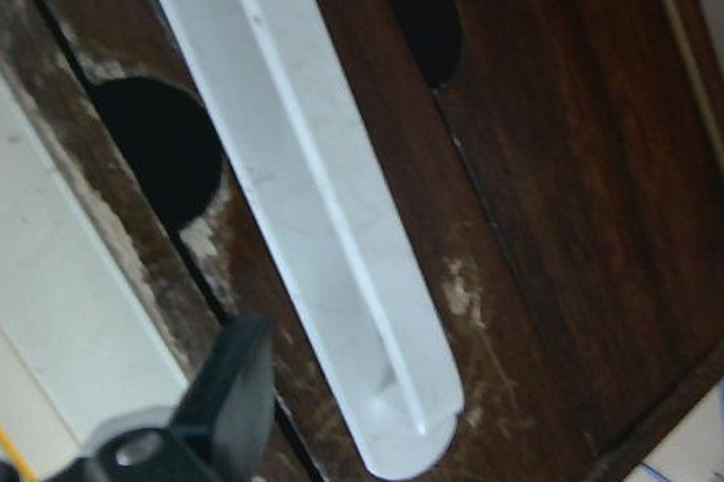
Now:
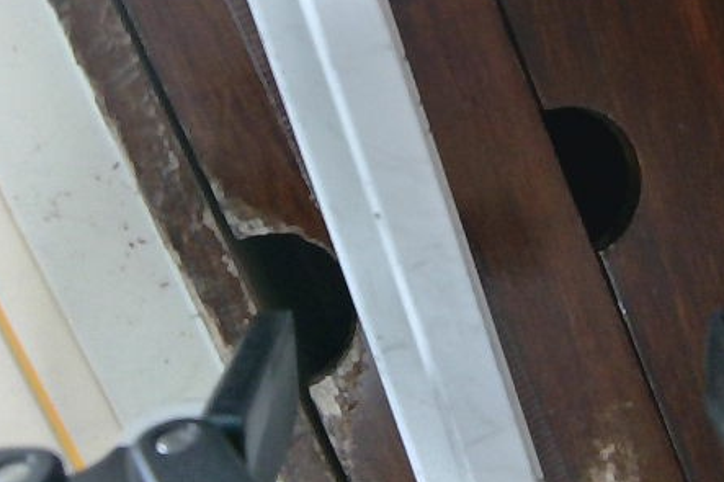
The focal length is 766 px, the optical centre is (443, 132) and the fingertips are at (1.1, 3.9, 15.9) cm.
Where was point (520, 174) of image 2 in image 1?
[360, 18]
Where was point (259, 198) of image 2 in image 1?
[113, 39]
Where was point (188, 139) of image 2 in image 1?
out of view
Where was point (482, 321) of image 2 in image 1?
[359, 119]
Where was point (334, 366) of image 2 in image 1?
[204, 208]
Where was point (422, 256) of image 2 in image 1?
[301, 57]
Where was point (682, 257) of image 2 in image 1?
[499, 92]
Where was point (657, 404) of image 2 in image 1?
[491, 222]
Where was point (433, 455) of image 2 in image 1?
[311, 278]
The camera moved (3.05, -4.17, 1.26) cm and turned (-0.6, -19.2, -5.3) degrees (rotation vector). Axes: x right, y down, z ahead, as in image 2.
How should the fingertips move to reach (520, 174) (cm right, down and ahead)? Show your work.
Same point in image 1: (360, 18)
Lens distortion: small
With the camera's turn undone = (360, 18) rotated by (0.6, 19.2, 5.3) degrees = (632, 12)
Parallax in y = 12 - 174 = -162 px
Pixels from centre = 12 - 132 = -120 px
Depth = (focal length · move down - pixels from centre · move ahead) / parallax = (766 · (-4.17) - (-120) · 1.26) / (-162) = (-3194.22 - (-151.2)) / (-162) = -3043.02 / (-162) = 18.8 cm
Right of the camera = (x - centre x) · depth / focal length = (520 - 443) · 18.8 / 766 = 1.9 cm
Down from the camera = (y - centre y) · depth / focal length = (174 - 132) · 18.8 / 766 = 1.0 cm
From the fingertips = (right, down, depth) - fingertips = (1.9, 1.0, 18.8) - (1.1, 3.9, 15.9) = (0.8, -2.9, 2.9) cm
Would closing now pinch that exact spot? no
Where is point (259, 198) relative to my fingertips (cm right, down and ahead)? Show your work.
Same point in image 1: (113, 39)
Lens distortion: small
With the camera's turn undone = (113, 39) rotated by (0.6, 19.2, 5.3) degrees = (397, 22)
Parallax in y = 22 - 198 = -176 px
Pixels from centre = 22 - 132 = -110 px
Depth = (focal length · move down - pixels from centre · move ahead) / parallax = (766 · (-4.17) - (-110) · 1.26) / (-176) = (-3194.22 - (-138.6)) / (-176) = -3055.62 / (-176) = 17.4 cm
Right of the camera = (x - centre x) · depth / focal length = (259 - 443) · 17.4 / 766 = -4.2 cm
Down from the camera = (y - centre y) · depth / focal length = (198 - 132) · 17.4 / 766 = 1.5 cm
From the fingertips = (right, down, depth) - fingertips = (-4.2, 1.5, 17.4) - (1.1, 3.9, 15.9) = (-5.3, -2.4, 1.5) cm
Would closing now pinch that exact spot? no
